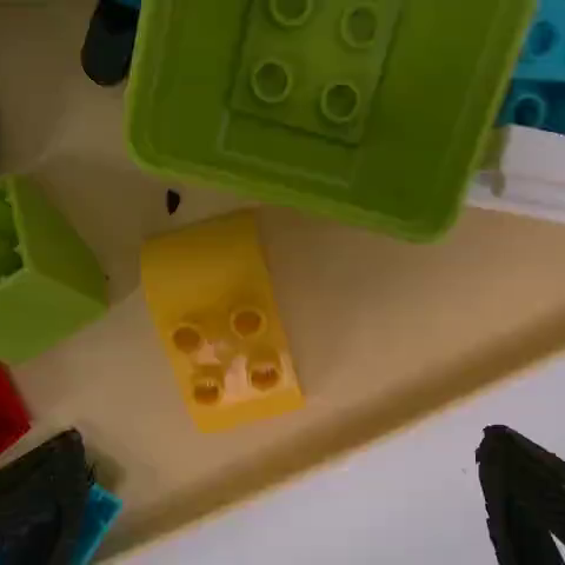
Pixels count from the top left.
(1) What does the yellow plastic block at [225, 324] measure across?
[A] 3.1 centimeters [B] 1.6 centimeters
Solution: A
(2) How far apart are the deep green open box at [332, 106] and the yellow plastic block at [225, 324] in real space, point to point?
[A] 2.8 centimeters [B] 26.9 centimeters [C] 6.0 centimeters [D] 12.7 centimeters
Solution: C
(3) Where along the depth axis is the smaller green block at [32, 265], counting from the camera?
[A] 4.7 centimeters [B] 46.4 centimeters [C] 21.7 centimeters [D] 10.1 centimeters
Solution: D
(4) Camera-wise, the light wooden tray or the yellow plastic block at [225, 324], which is closer?
[A] the light wooden tray [B] the yellow plastic block
Solution: B
(5) how long is the yellow plastic block at [225, 324]
[A] 3.1 centimeters [B] 5.8 centimeters
Solution: B
